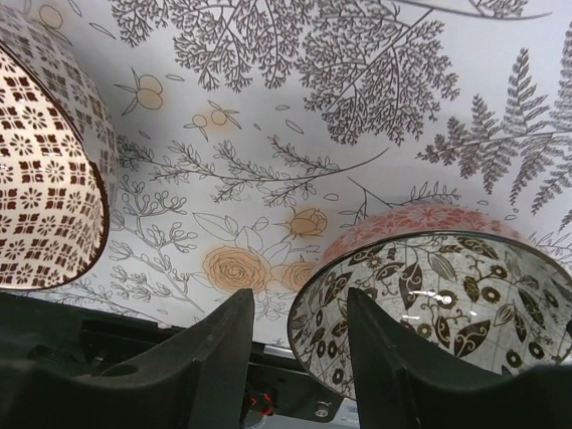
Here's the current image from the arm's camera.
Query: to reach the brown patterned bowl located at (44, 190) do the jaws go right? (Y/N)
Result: N.
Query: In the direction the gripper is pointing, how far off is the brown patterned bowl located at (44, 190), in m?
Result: 0.05 m.
